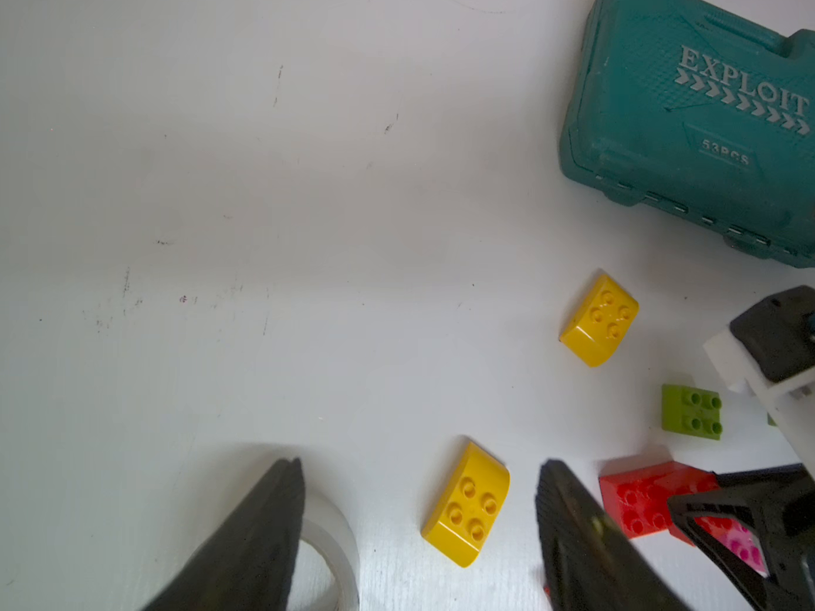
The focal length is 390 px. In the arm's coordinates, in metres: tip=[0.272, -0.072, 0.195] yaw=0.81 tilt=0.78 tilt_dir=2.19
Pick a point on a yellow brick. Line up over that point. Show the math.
Yellow brick: at (459, 524)
Going straight down, the gripper lands at: (373, 419)
Offset right in the image ≈ 0.053 m
Offset up in the image ≈ -0.056 m
Image right, in the arm's axes = (cos(yaw), sin(yaw)) = (cos(0.81), sin(0.81)) = (0.689, 0.724)
Image up, in the arm's axes = (-sin(yaw), cos(yaw)) = (-0.724, 0.689)
Move = offset right × image right + offset up × image up = 0.053 × (0.689, 0.724) + (-0.056) × (-0.724, 0.689) = (0.077, 0.000) m
Target = tip + move = (0.272, -0.072) + (0.077, 0.000) = (0.349, -0.072) m
Distance to move = √(0.077² + 0.000²) = 0.077 m
Lined up to begin with (within 0.02 m)? 0.077 ≥ 0.02, so no
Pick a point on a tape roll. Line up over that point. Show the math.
Tape roll: at (326, 531)
Going straight down, the gripper lands at: (373, 419)
Offset right in the image ≈ -0.026 m
Offset up in the image ≈ -0.050 m
Image right, in the arm's axes = (cos(yaw), sin(yaw)) = (cos(0.81), sin(0.81)) = (0.689, 0.724)
Image up, in the arm's axes = (-sin(yaw), cos(yaw)) = (-0.724, 0.689)
Move = offset right × image right + offset up × image up = -0.026 × (0.689, 0.724) + (-0.050) × (-0.724, 0.689) = (0.018, -0.053) m
Target = tip + move = (0.272, -0.072) + (0.018, -0.053) = (0.290, -0.125) m
Distance to move = √(0.018² + (-0.053)²) = 0.056 m
Lined up to begin with (within 0.02 m)? 0.056 ≥ 0.02, so no
